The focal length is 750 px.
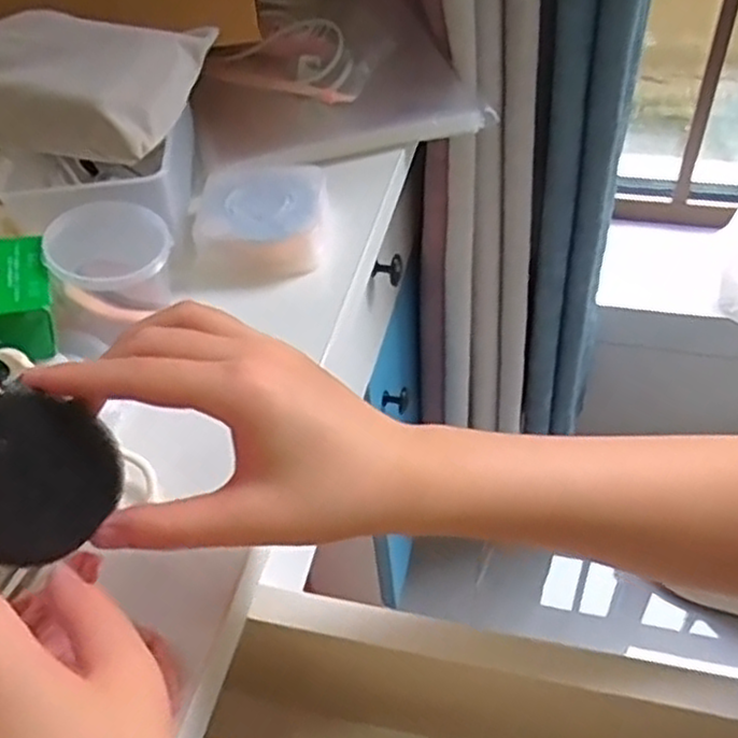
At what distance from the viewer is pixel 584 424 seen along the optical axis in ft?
3.725

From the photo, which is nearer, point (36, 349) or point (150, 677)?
point (150, 677)

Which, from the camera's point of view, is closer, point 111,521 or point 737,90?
point 111,521

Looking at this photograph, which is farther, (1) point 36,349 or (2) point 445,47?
(2) point 445,47

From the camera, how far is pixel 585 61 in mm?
628

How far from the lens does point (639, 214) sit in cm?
111.4

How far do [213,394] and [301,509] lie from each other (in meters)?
0.052

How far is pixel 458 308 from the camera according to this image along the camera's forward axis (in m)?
0.805

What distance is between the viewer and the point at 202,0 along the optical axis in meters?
0.487

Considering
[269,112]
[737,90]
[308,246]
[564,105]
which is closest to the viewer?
[308,246]

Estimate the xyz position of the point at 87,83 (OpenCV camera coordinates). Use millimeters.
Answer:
(-151, -153, 399)

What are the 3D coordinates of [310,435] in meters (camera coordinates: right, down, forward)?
(-0.021, 0.023, 0.270)

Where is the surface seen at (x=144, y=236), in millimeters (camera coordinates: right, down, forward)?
(-131, -78, 438)

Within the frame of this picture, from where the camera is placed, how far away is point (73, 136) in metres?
0.415

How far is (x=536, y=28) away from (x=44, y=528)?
1.807 ft

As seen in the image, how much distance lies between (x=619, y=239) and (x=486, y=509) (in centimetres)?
87.7

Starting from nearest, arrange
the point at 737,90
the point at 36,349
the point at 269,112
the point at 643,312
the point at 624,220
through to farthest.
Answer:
the point at 36,349 < the point at 269,112 < the point at 643,312 < the point at 624,220 < the point at 737,90

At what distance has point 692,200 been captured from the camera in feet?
3.560

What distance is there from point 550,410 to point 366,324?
419 millimetres

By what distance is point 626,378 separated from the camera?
1.084 metres

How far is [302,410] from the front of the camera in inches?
10.64

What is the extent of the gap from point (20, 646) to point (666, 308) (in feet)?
3.089

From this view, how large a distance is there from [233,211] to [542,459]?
0.256m
